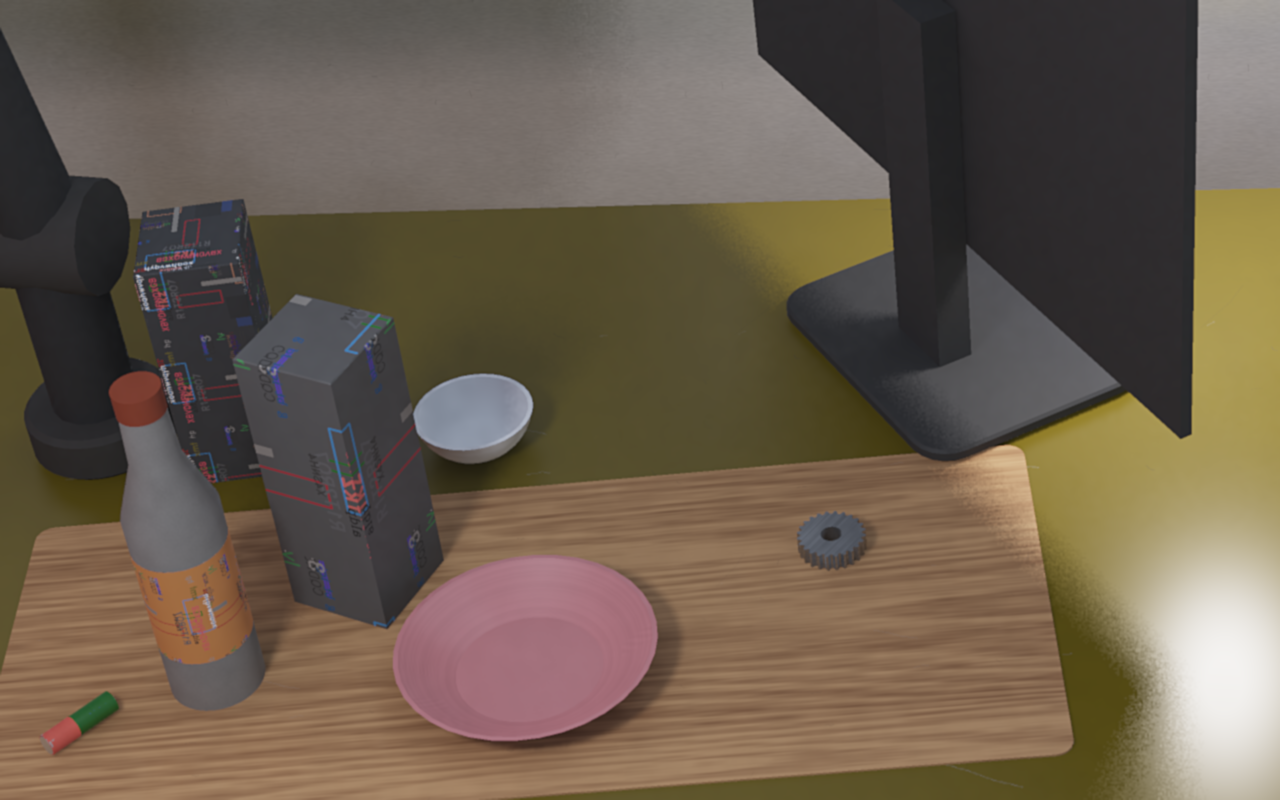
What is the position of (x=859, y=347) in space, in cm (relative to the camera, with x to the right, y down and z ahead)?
(15.1, -3.6, 189.5)

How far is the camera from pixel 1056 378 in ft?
6.051

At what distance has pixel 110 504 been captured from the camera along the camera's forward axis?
187.1cm

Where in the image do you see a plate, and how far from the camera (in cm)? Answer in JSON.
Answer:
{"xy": [525, 647], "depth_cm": 170.6}

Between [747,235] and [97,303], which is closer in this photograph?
[97,303]

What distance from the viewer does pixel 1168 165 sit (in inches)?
60.53

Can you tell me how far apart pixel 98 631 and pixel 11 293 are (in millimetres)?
408

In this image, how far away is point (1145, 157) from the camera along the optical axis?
1558 millimetres

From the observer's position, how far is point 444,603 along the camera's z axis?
1.722 m

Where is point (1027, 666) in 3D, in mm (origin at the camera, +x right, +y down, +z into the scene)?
(232, 159, 1650)

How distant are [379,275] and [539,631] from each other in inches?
16.80

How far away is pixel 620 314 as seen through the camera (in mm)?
1975

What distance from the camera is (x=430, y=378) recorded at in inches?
76.40

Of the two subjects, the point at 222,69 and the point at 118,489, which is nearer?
the point at 118,489

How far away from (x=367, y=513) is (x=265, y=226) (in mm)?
490

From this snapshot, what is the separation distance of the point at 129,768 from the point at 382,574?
0.194m

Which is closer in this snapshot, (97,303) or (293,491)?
(293,491)

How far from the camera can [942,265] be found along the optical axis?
1818 mm
